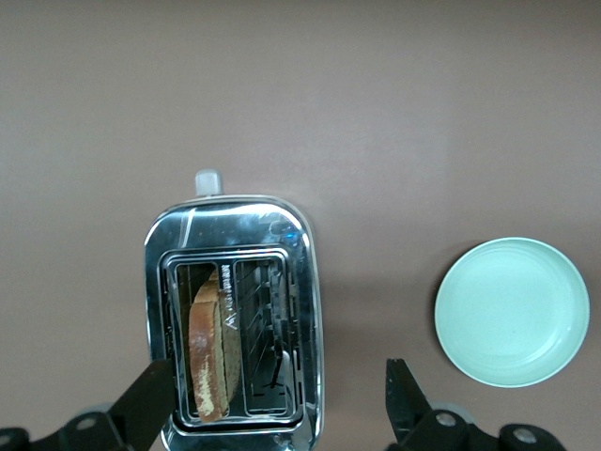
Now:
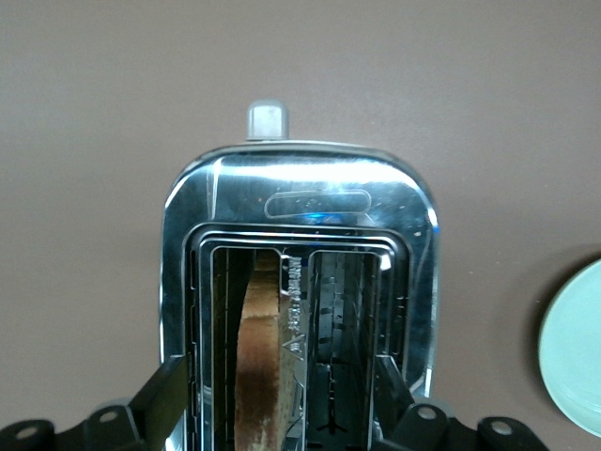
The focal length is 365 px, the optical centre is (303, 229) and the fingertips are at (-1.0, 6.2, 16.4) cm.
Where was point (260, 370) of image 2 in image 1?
[202, 328]
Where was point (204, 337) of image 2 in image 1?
[174, 321]
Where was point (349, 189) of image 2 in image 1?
[252, 222]
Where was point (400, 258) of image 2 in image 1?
[288, 260]
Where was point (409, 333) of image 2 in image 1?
[299, 305]
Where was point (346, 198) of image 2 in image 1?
[251, 228]
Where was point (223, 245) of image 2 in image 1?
[182, 263]
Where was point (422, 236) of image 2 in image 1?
[297, 245]
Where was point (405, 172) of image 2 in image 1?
[285, 208]
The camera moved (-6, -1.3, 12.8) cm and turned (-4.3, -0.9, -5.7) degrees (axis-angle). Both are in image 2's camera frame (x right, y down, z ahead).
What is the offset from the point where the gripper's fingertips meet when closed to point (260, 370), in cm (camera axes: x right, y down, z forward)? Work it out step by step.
Same point in image 1: (202, 328)
Lens distortion: small
Without the rotation = (202, 328) rotated by (4.3, 0.9, 5.7) degrees = (202, 289)
Shift in y = 289 - 370 = -81 px
Pixels from centre = 289 - 229 = 60 px
Depth = (focal length × move down - pixels from centre × move ahead) / shift = (365 × (-1.3) - 60 × 12.8) / (-81) = (-474.5 - 768) / (-81) = -1242.5 / (-81) = 15.3 cm
Right of the camera = (x - centre x) × depth / focal length = (260 - 303) × 15.3 / 365 = -1.8 cm
Down from the camera = (y - centre y) × depth / focal length = (370 - 229) × 15.3 / 365 = 5.9 cm
Offset = (right, down, depth) - fingertips = (-1.8, 5.9, 15.3) - (-1.0, 6.2, 16.4) = (-0.8, -0.3, -1.1) cm
Is that point where the fingertips would close? yes
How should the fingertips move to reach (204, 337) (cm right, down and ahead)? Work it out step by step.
Same point in image 1: (174, 321)
Lens distortion: small
Without the rotation = (174, 321) rotated by (4.3, 0.9, 5.7) degrees = (175, 279)
Shift in y = 279 - 337 = -58 px
Pixels from centre = 279 - 229 = 50 px
Depth = (focal length × move down - pixels from centre × move ahead) / shift = (365 × (-1.3) - 50 × 12.8) / (-58) = (-474.5 - 640) / (-58) = -1114.5 / (-58) = 19.2 cm
Right of the camera = (x - centre x) × depth / focal length = (204 - 303) × 19.2 / 365 = -5.2 cm
Down from the camera = (y - centre y) × depth / focal length = (337 - 229) × 19.2 / 365 = 5.7 cm
Offset = (right, down, depth) - fingertips = (-5.2, 5.7, 19.2) - (-1.0, 6.2, 16.4) = (-4.2, -0.5, 2.8) cm
Is that point where the fingertips would close? no
